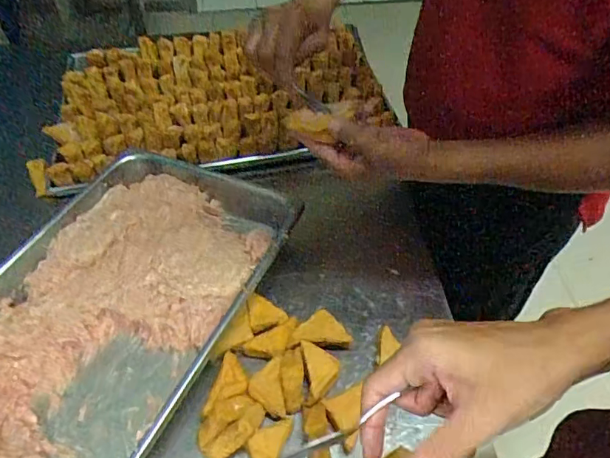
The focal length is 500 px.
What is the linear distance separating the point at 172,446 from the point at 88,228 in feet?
1.157

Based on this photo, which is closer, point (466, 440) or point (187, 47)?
point (466, 440)

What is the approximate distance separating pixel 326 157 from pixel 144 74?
655mm

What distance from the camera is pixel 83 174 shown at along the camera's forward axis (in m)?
0.859

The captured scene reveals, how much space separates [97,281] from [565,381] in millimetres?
595

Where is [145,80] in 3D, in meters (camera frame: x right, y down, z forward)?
(-0.338, -0.314, 1.058)

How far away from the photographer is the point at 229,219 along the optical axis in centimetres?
82.6

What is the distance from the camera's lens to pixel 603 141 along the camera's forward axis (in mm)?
547

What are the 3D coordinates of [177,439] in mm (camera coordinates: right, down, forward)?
(-148, 245, 584)

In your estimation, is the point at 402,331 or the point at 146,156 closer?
the point at 402,331

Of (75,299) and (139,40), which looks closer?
(75,299)

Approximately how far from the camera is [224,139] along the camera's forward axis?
35.68 inches

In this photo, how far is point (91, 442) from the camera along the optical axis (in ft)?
1.909

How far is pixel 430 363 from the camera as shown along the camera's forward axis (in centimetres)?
32.4

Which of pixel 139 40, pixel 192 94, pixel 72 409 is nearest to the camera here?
pixel 72 409

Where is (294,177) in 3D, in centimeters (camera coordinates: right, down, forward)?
(-2.0, -9.6, 93.4)

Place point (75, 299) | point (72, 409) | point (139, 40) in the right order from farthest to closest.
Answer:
point (139, 40)
point (75, 299)
point (72, 409)

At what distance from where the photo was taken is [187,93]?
1.014 meters

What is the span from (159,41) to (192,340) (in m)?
0.775

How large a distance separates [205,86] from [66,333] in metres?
0.602

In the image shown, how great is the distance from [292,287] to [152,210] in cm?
25.6

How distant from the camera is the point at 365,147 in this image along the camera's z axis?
59.7 centimetres

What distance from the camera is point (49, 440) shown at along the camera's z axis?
58.4 centimetres
